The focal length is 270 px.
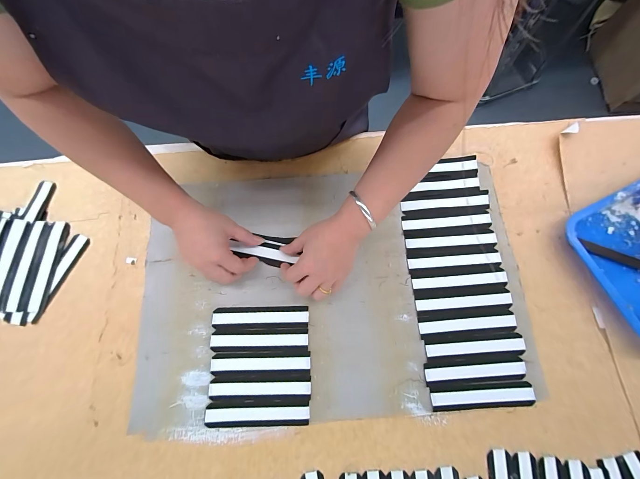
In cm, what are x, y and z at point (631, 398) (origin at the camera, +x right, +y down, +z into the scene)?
(42.0, 21.4, 36.5)

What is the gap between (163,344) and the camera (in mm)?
391

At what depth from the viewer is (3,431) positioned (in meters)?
0.36

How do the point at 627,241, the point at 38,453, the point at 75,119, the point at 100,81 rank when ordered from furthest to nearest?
the point at 627,241
the point at 38,453
the point at 75,119
the point at 100,81

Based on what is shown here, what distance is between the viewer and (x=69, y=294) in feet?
1.35

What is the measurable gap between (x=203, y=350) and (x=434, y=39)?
46.3 centimetres

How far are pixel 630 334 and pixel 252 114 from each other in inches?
22.68

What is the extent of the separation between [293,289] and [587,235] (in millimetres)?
459

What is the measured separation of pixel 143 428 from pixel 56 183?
422 millimetres

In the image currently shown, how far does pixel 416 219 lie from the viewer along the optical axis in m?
0.51

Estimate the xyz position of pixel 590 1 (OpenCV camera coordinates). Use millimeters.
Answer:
(1006, -886, 1009)

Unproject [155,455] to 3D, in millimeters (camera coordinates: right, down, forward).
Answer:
(-217, 285, 357)

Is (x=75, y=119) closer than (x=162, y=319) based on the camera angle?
Yes

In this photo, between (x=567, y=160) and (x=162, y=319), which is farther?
(x=567, y=160)

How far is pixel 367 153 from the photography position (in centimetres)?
47.0

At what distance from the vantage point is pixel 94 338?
0.40 meters

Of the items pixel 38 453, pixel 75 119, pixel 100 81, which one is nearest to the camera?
pixel 100 81

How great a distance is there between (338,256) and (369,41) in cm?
22.9

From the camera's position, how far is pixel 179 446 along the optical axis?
14.15 inches

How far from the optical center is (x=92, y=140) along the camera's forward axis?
0.29 meters

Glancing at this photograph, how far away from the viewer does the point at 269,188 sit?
450 mm

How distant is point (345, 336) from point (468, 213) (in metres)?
0.29

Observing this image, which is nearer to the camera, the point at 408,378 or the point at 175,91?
the point at 175,91
